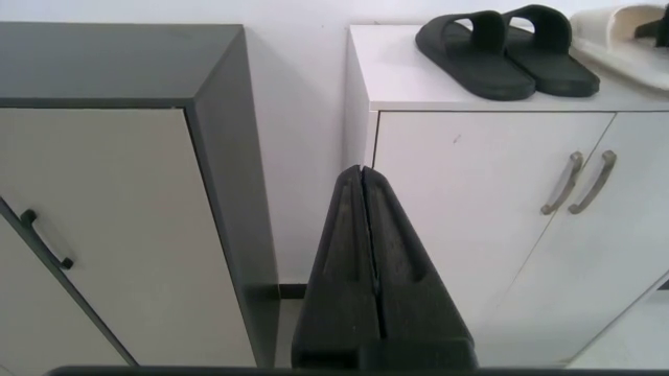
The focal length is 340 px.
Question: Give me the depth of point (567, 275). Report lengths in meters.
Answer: 0.500 m

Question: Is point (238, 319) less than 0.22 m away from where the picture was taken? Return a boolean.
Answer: false

